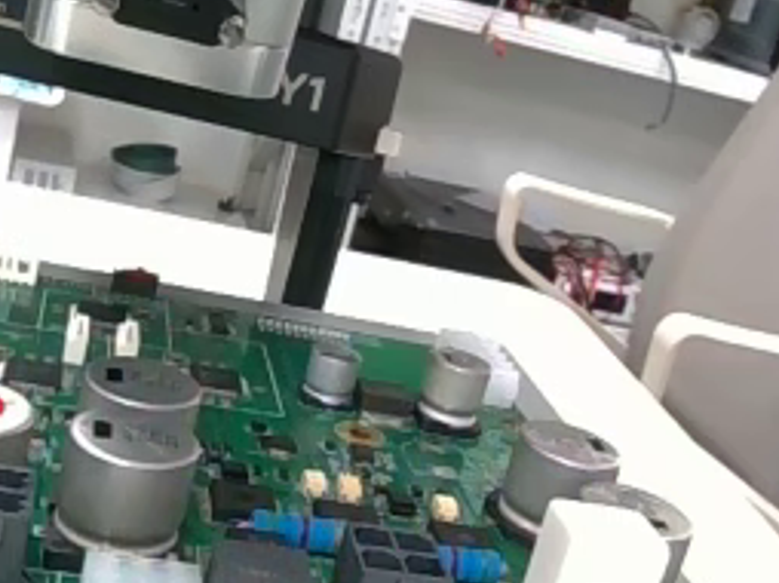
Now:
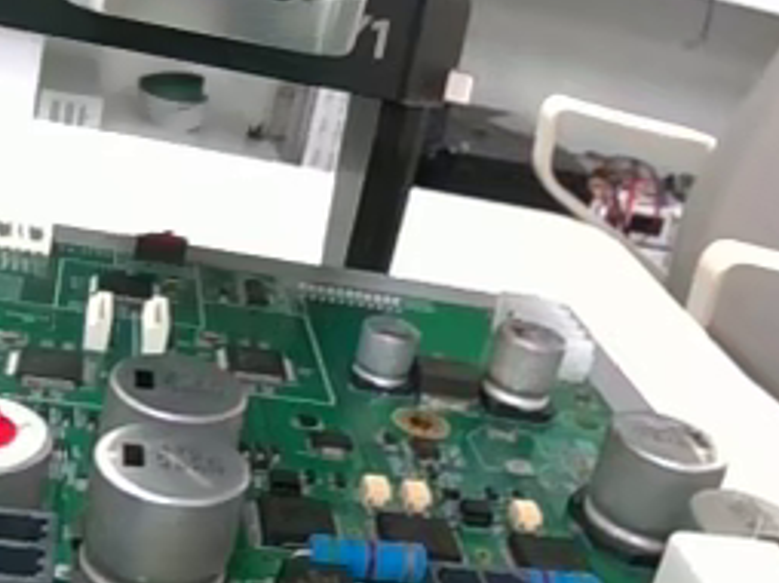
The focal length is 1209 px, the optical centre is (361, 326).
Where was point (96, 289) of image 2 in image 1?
[75, 314]
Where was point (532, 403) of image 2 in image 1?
[460, 421]
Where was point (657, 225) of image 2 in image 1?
[620, 302]
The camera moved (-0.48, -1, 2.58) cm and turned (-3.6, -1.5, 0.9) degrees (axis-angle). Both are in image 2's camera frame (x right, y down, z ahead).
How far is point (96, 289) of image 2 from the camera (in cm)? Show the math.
Same point in image 1: (75, 314)
Lens distortion: small
Without the rotation = (75, 314) rotated by (3.6, 1.5, -0.9) degrees = (107, 242)
Parallax in y = 242 - 289 = -47 px
Pixels from centre = 242 - 326 = -84 px
Depth = (focal length * move down - pixels from centre * move ahead) / parallax = (1209 * (-1) - (-84) * 2.58) / (-47) = (-1209 - (-216.72)) / (-47) = -992.28 / (-47) = 21.1 cm
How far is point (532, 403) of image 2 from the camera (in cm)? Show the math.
Same point in image 1: (460, 421)
Lens distortion: small
Without the rotation = (460, 421) rotated by (3.6, 1.5, -0.9) degrees = (492, 343)
Parallax in y = 343 - 403 = -60 px
Pixels from centre = 343 - 326 = 17 px
Depth = (focal length * move down - pixels from centre * move ahead) / parallax = (1209 * (-1) - 17 * 2.58) / (-60) = (-1209 - 43.86) / (-60) = -1252.86 / (-60) = 20.9 cm
